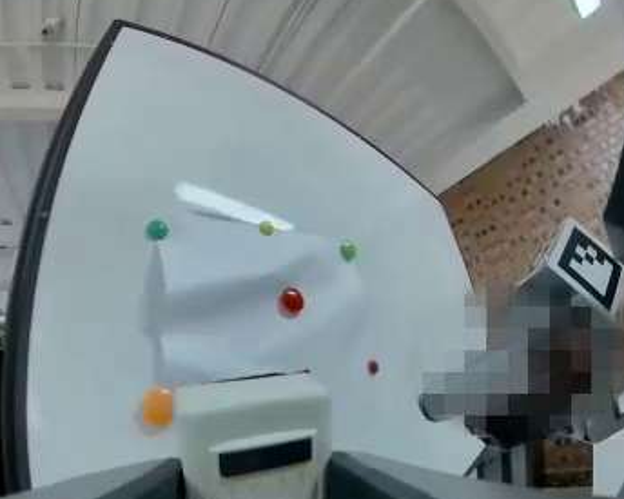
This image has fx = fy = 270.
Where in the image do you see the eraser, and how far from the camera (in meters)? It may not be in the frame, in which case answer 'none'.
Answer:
(256, 483), 0.072 m
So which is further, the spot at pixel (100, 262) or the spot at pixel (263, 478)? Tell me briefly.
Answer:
Farther: the spot at pixel (100, 262)
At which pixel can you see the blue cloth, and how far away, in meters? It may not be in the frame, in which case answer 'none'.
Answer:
none
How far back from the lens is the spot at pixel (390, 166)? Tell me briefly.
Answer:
It's roughly 0.912 m from the lens.
